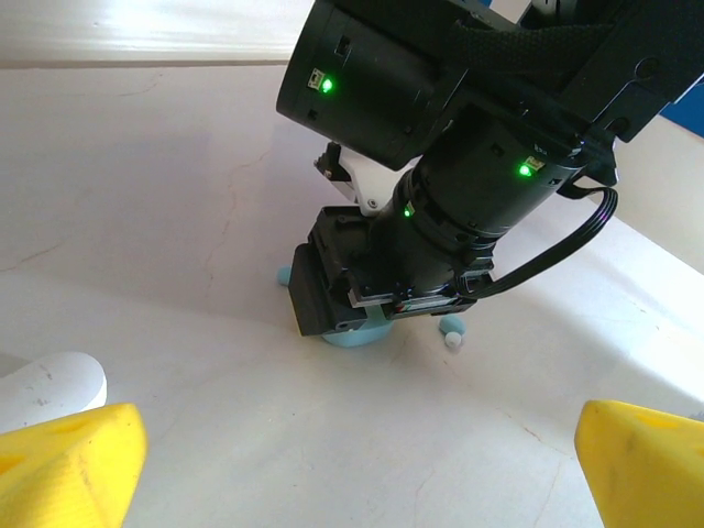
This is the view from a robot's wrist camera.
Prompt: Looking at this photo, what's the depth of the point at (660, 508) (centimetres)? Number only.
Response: 6.9

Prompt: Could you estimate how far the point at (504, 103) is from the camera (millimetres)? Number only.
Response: 164

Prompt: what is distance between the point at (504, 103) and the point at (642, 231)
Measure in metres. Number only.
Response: 0.615

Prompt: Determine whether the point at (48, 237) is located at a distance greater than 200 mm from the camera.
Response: Yes.

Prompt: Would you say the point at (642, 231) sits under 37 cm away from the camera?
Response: No.

